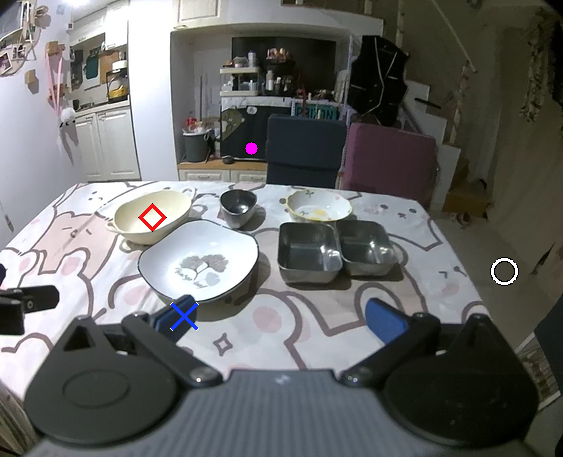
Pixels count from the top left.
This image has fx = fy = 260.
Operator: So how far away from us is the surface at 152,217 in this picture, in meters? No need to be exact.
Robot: The camera is 0.6 m from the surface at 152,217.
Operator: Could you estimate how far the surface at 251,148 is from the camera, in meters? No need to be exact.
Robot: Around 2.2 m.
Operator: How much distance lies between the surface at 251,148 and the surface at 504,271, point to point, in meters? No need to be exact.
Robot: Best guess: 2.5 m.
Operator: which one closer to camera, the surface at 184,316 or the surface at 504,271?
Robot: It's the surface at 184,316.
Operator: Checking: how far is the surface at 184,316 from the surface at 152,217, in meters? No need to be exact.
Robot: My estimate is 0.5 m.
